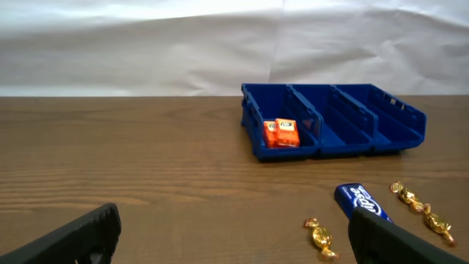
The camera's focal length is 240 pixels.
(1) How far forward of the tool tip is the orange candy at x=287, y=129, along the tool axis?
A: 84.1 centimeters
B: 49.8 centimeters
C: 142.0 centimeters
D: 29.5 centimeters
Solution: D
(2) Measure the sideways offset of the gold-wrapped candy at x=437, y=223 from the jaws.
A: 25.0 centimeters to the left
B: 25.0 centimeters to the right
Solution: B
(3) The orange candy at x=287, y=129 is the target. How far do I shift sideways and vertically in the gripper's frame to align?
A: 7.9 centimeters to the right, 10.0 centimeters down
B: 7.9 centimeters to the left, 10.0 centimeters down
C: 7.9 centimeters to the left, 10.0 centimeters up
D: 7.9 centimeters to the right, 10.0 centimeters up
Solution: A
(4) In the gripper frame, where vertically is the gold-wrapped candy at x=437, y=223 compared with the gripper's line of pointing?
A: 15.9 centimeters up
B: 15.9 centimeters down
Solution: B
